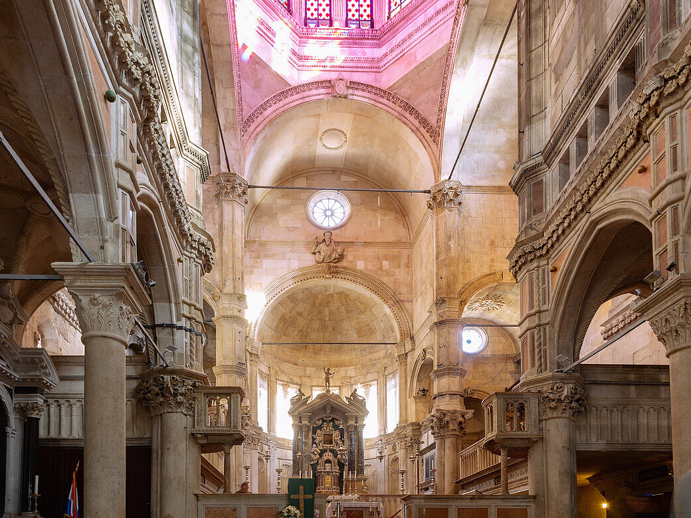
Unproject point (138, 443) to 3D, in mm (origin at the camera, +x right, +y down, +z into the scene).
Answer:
(-4059, 3629, 16356)

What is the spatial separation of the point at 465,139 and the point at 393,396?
13.9m

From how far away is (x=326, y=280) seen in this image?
1357 inches

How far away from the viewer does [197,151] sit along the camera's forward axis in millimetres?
18878

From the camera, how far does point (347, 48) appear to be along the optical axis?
3169 cm

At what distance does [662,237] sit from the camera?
448 inches

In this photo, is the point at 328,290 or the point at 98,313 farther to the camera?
the point at 328,290

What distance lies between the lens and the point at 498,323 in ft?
106

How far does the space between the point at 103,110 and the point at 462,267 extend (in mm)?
18890

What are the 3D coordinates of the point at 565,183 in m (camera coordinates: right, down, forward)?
(4.45, -1.53, 16.98)

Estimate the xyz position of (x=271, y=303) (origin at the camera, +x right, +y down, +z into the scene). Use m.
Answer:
(-2.99, 1.81, 33.66)

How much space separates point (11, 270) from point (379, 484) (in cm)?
2244

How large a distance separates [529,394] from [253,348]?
57.3 feet

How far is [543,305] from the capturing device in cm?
1697

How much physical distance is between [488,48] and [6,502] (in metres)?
20.0

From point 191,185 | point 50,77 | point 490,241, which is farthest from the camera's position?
point 490,241

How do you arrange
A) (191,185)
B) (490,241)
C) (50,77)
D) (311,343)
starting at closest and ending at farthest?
(50,77) → (191,185) → (490,241) → (311,343)

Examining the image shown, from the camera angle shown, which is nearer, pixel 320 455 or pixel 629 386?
pixel 629 386

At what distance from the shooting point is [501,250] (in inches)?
1102

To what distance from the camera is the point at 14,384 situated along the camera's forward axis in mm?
14676

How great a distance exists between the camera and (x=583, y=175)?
589 inches

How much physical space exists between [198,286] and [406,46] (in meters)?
15.7
